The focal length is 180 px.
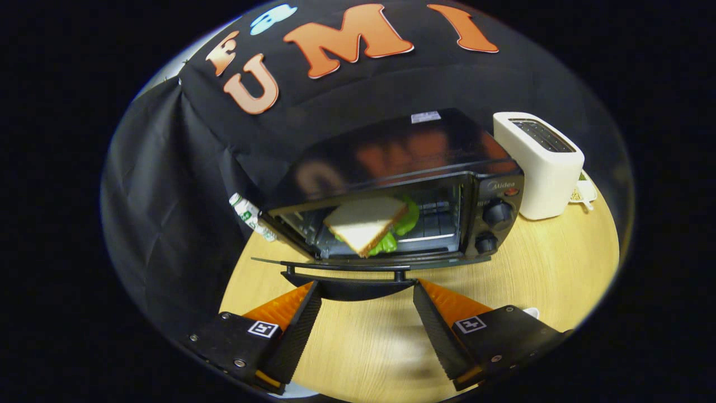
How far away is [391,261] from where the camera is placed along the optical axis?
0.890 feet

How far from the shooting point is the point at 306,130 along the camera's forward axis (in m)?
0.634

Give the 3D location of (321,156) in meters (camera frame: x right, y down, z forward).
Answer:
(-0.068, -0.097, 0.278)

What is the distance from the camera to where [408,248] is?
0.269 metres

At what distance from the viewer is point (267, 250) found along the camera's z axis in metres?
0.455

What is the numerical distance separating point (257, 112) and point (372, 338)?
909 millimetres

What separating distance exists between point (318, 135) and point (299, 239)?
21.13 inches

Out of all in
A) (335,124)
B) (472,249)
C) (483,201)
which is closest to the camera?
(483,201)

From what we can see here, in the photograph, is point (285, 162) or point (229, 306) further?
point (285, 162)

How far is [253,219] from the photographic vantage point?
0.422 metres

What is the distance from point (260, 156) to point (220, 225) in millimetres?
462

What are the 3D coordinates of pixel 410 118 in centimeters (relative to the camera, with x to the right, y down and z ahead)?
(8.0, -17.5, 26.9)

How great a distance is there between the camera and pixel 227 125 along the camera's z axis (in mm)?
627

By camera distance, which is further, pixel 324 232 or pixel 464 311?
pixel 324 232

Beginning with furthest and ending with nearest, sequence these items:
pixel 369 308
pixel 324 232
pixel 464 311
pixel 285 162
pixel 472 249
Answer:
pixel 285 162, pixel 324 232, pixel 369 308, pixel 472 249, pixel 464 311

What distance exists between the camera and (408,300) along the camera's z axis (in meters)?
0.239

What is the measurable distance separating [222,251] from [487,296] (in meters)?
1.051

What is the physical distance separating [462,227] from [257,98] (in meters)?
0.829

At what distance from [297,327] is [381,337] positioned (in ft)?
0.653

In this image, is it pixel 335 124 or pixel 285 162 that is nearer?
pixel 335 124

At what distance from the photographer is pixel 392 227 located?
24.7 cm

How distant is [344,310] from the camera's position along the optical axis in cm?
26.0

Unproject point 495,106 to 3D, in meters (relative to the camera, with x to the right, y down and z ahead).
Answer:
(0.433, -0.388, 0.383)
